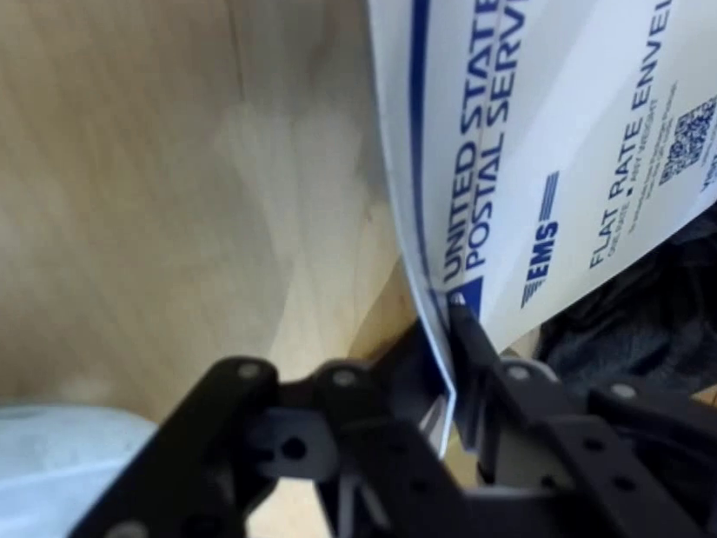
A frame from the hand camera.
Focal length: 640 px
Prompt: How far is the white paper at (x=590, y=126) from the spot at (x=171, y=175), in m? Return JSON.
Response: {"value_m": 0.106}

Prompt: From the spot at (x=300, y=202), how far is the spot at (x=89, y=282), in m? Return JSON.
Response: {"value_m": 0.061}

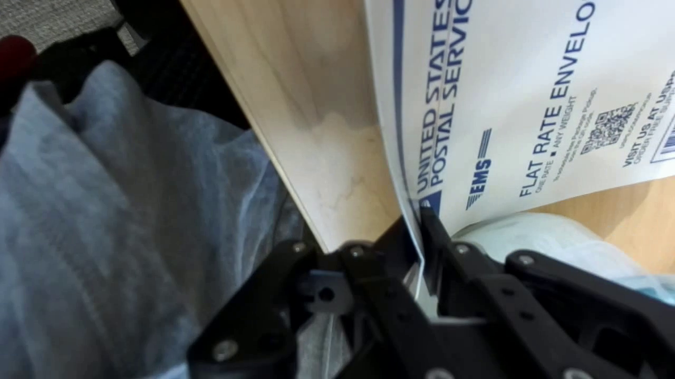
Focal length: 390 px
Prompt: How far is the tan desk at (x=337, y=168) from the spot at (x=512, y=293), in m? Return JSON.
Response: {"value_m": 0.089}

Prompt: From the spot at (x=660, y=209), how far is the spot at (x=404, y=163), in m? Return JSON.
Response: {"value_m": 0.217}

